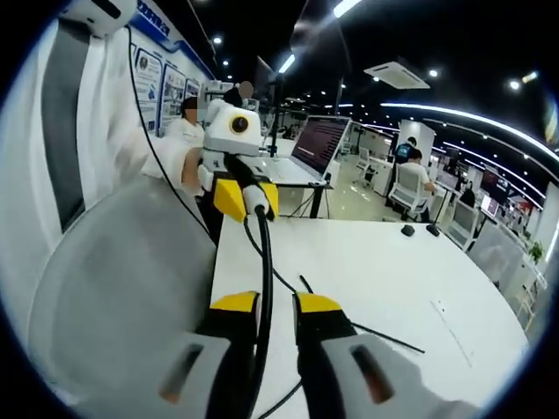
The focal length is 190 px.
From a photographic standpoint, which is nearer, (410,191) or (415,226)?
(415,226)

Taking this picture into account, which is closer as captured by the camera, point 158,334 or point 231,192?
point 231,192

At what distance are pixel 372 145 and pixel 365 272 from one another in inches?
241.31

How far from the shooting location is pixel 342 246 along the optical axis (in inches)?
22.15

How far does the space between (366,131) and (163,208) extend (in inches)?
260.02

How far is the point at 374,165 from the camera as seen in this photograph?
417.8 cm

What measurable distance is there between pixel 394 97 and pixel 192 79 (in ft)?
16.257

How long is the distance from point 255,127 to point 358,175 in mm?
5000

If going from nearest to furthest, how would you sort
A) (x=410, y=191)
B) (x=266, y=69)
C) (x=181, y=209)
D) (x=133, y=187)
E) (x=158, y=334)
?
(x=158, y=334) < (x=133, y=187) < (x=181, y=209) < (x=266, y=69) < (x=410, y=191)

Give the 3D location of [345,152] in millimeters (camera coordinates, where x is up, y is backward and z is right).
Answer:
(1944, -5855, 2253)

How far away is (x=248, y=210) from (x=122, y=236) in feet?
0.649

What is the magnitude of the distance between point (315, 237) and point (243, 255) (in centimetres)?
24.9

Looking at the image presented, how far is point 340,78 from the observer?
430mm

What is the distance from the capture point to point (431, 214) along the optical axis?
8.955 feet

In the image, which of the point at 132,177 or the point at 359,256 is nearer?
the point at 132,177

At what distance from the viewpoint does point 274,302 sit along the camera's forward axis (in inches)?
13.62

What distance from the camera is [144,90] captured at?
4.597ft

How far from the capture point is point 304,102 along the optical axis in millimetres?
4647

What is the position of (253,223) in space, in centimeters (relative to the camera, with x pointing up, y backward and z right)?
(-4.5, -61.0, -8.8)

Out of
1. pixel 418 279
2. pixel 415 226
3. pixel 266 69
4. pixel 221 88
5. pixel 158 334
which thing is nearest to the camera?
pixel 158 334

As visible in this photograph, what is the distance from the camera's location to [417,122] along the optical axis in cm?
437.7

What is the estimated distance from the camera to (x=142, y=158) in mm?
254

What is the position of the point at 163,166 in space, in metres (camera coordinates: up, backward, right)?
(0.073, -0.267, -0.199)
